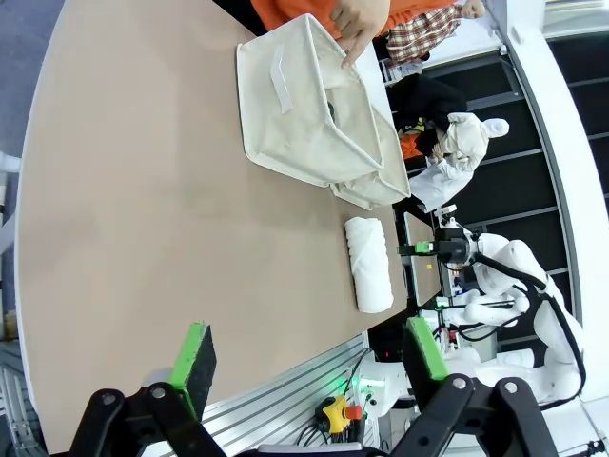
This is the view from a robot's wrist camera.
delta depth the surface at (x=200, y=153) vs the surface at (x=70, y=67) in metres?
Around 0.154 metres.
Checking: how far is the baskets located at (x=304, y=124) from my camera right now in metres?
Around 0.451 metres.
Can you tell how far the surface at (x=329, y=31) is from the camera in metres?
Around 0.822 metres.
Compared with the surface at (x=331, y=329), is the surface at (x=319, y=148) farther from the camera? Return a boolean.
False
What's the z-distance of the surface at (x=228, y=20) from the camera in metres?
Around 0.512 metres.
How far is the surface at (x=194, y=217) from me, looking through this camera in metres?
Around 0.377 metres.
